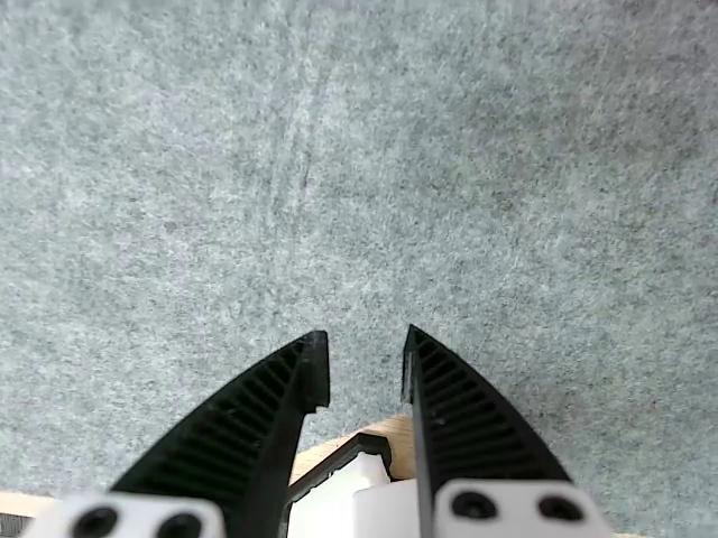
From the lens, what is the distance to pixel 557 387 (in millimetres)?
215

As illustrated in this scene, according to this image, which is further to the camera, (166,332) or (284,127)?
(166,332)

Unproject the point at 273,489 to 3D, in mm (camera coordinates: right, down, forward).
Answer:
(-13, 41, 94)

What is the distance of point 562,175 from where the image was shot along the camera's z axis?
17.4 centimetres

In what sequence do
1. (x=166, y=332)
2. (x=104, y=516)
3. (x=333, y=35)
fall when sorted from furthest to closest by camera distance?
(x=166, y=332) > (x=333, y=35) > (x=104, y=516)

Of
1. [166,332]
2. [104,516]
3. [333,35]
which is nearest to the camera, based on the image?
[104,516]

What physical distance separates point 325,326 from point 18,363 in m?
0.127

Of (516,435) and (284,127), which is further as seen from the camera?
(284,127)

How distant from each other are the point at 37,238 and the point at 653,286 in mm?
228

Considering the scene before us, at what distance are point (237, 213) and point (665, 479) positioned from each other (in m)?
0.232

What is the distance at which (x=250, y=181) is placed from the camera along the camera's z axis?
174 mm

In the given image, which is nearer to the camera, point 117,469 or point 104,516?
point 104,516

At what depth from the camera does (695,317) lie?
0.658 ft

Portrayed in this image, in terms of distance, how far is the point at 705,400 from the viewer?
0.219 meters

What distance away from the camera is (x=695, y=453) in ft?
0.765

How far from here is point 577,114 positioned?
0.165 metres

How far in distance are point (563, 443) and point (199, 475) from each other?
0.196m

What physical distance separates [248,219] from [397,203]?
53 millimetres

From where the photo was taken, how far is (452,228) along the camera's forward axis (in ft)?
0.598

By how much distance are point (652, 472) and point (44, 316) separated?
0.898ft

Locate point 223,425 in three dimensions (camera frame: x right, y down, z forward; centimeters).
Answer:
(-2.3, 3.1, 9.7)

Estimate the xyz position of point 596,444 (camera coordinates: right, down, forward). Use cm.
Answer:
(11.3, 8.2, 23.0)

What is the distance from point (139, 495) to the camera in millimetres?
77
